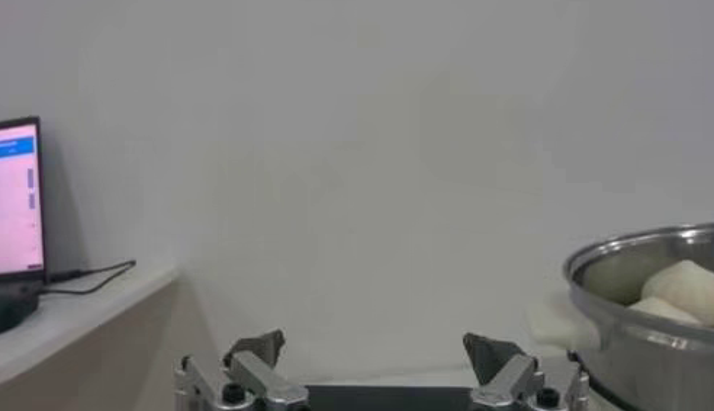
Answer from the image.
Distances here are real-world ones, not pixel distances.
> Find the distance between point [250, 190] and point [597, 148].
They're about 19.4 inches apart.
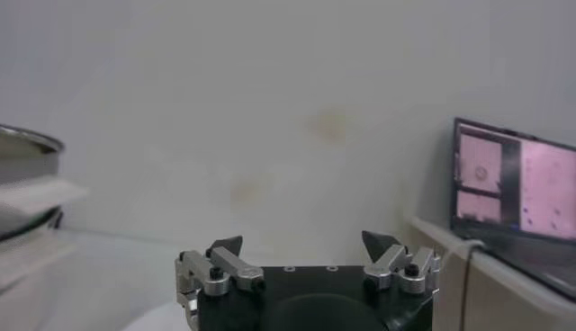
> Find the distance between point [472, 79] and point [86, 314].
They're about 34.9 inches apart.
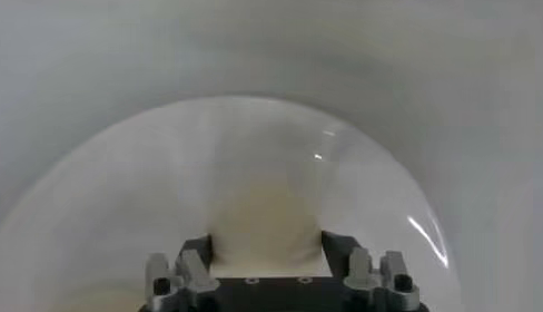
> Find the distance between point [394, 52] and point [65, 282].
They're about 10.7 inches apart.
